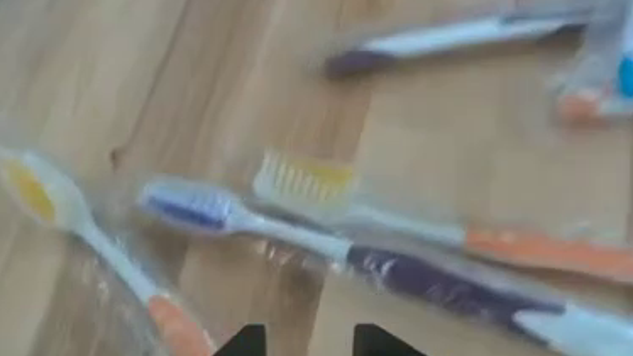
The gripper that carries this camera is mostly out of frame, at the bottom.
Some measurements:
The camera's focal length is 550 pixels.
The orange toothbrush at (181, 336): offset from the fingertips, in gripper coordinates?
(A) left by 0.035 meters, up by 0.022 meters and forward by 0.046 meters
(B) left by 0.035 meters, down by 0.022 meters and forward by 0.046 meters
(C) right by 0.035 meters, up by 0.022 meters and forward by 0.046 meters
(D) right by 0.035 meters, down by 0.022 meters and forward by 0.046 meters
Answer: (B)
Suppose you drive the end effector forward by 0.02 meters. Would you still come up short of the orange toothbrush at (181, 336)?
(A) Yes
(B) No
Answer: (A)
